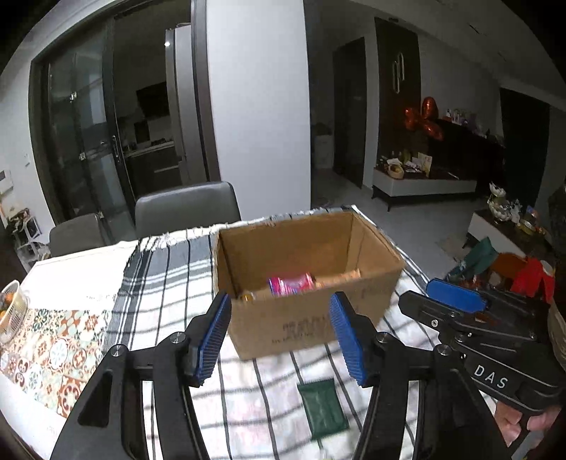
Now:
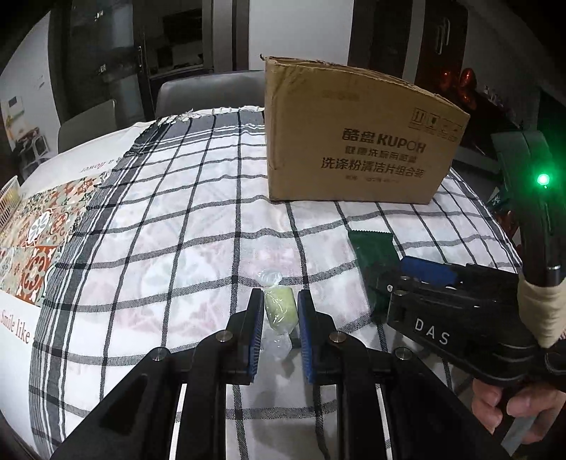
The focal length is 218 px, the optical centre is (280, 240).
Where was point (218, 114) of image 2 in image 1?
[192, 239]
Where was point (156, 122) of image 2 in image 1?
[138, 246]
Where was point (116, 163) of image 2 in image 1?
[113, 302]
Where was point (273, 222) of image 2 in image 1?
[245, 380]
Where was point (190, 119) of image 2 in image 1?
[167, 246]
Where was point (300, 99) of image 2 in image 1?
[242, 320]
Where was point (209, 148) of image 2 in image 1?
[189, 295]
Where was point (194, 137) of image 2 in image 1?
[174, 278]
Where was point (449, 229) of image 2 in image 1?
hidden
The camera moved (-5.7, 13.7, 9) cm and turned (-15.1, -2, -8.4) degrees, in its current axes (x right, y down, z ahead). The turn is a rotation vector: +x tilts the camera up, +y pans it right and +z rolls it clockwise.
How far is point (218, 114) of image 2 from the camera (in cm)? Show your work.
Same point in image 1: (192, 239)
Lens distortion: too large to triangulate
Depth by eye ≈ 48.4 cm
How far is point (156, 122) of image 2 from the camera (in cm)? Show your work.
Same point in image 1: (138, 246)
Lens distortion: too large to triangulate
Depth by eye ≈ 48.1 cm
